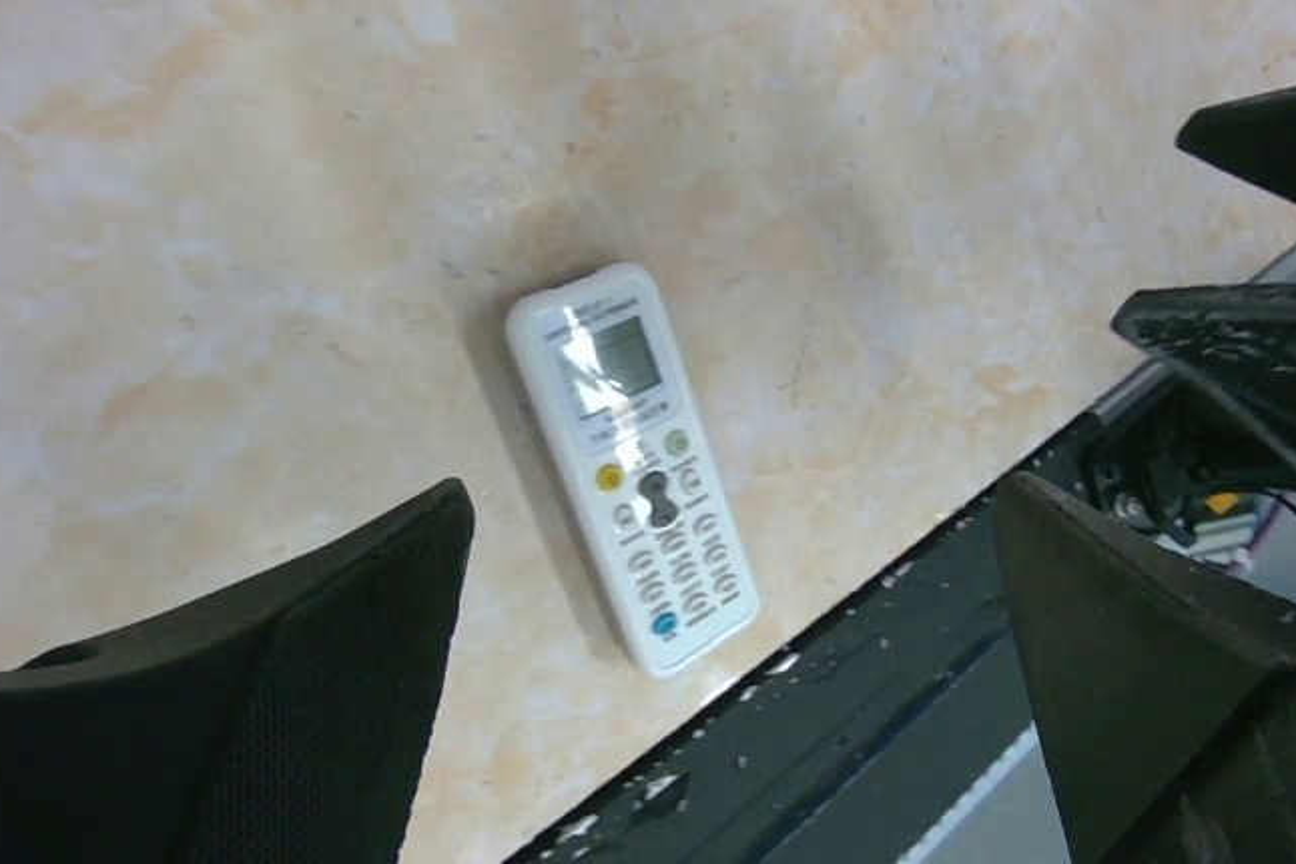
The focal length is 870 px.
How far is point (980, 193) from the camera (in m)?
0.37
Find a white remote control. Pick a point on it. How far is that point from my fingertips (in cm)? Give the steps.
Where the fingertips would meet: at (738, 496), depth ≈ 14.9 cm
White remote control: at (590, 337), depth ≈ 25.9 cm
Forward = object depth − fingertip depth = 25.9 − 14.9 = 11.0 cm
Right of the fingertips ≈ -4.4 cm
Down from the fingertips ≈ -3.3 cm
Distance = √(forward² + right² + down²) = √(11.0² + (-4.4)² + (-3.3)²) = 12.3 cm
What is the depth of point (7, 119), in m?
0.20
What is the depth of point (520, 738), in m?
0.28
